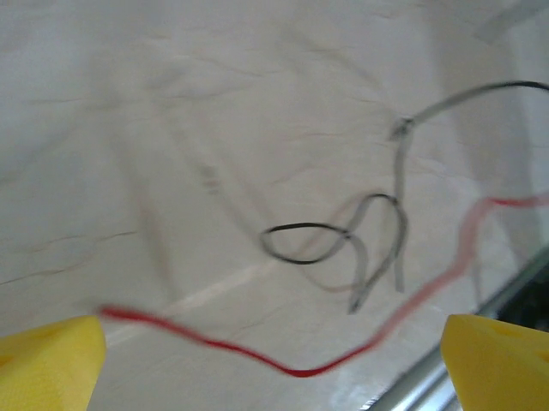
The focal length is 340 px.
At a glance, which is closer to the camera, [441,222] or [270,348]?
[270,348]

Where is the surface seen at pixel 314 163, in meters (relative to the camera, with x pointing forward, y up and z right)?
(0.175, 0.022, 0.023)

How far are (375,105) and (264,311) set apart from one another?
133mm

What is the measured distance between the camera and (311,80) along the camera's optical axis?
170 mm

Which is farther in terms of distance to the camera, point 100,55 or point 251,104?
point 251,104

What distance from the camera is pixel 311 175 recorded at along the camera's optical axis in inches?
6.86

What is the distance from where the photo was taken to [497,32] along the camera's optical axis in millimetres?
276

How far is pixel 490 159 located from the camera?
0.933ft

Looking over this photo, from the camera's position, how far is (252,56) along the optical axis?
0.494ft

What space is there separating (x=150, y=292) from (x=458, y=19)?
0.898ft

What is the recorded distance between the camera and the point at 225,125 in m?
0.145

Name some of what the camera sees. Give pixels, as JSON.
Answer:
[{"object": "red cable", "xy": [291, 370]}]

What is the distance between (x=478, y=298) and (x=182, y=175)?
280 millimetres

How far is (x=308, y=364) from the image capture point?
18.2 cm

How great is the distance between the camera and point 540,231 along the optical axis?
36.1 cm

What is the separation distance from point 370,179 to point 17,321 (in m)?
0.177

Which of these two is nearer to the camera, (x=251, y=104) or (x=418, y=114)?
(x=251, y=104)

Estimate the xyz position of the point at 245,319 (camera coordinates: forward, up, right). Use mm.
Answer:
(158, -53, -11)
